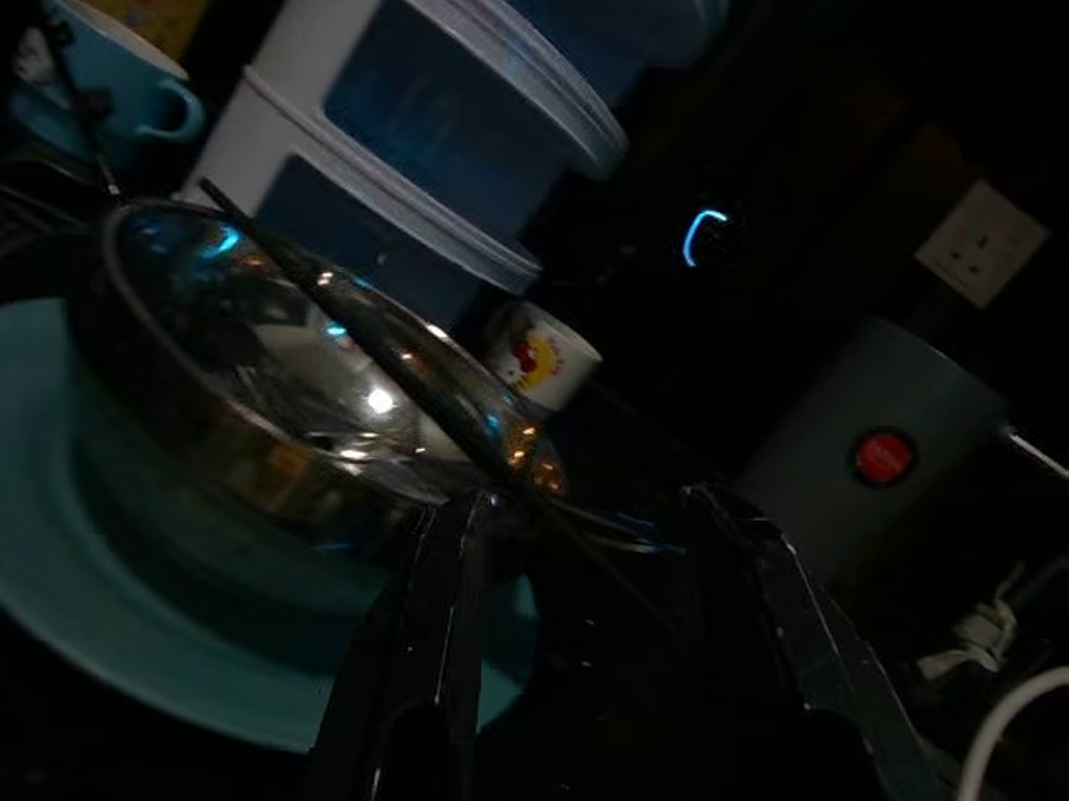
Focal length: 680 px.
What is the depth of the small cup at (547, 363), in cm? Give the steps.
Real size ~ 8.2 cm
Edges: (502, 325), (576, 387)
Size in the image = sqrt((576 - 502)**2 + (387 - 325)**2) = 97 px
Depth = focal length * real size / size in the image = 680 * 8.2 / 97 = 57.5 cm
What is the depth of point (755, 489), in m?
0.570
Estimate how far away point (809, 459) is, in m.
0.551
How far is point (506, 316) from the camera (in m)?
0.591
